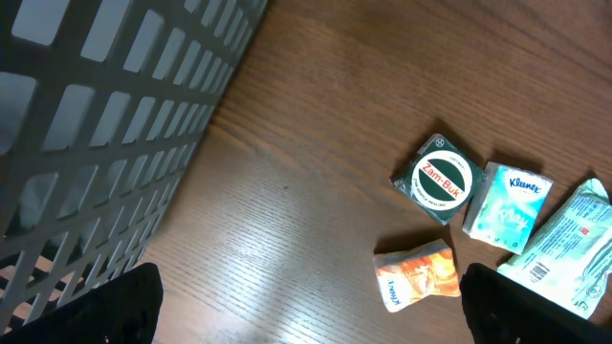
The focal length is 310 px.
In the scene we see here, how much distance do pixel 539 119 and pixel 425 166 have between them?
13.0 cm

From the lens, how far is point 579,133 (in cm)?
30.1

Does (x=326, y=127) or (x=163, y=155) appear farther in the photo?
(x=326, y=127)

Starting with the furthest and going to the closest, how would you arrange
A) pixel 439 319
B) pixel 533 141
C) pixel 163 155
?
pixel 439 319 > pixel 533 141 > pixel 163 155

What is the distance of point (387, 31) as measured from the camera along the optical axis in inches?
11.87

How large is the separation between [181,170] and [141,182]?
0.081 meters

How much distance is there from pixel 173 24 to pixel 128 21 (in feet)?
0.111

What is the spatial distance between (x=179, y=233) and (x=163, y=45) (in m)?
0.241

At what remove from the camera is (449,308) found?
0.329m

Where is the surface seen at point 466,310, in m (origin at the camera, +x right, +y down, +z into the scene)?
(0.047, 0.040, 0.090)

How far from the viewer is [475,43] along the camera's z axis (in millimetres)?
298

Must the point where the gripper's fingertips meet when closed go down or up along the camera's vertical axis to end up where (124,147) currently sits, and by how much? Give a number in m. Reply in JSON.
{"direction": "up", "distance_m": 0.047}

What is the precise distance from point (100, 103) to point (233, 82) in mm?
205

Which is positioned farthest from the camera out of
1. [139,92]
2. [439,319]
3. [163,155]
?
[439,319]

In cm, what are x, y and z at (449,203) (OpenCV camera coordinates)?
(13.2, 2.8, 28.8)

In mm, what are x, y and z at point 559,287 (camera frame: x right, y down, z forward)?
(235, 107, 286)

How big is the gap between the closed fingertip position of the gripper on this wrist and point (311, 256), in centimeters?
24.3

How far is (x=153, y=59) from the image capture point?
0.471 feet

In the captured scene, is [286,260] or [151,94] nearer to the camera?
[151,94]

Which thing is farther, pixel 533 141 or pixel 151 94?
pixel 533 141

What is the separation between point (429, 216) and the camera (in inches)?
12.59

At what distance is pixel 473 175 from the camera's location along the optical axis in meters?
0.286

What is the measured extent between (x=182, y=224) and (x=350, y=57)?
24.8 cm

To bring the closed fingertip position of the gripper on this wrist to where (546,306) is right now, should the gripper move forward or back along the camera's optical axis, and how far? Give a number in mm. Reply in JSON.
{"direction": "back", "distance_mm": 27}

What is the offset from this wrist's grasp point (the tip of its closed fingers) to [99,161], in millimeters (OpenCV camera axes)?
(-96, -39, 48)

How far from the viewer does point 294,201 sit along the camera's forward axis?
1.069 ft

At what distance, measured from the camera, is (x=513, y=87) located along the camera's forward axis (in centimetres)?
30.0
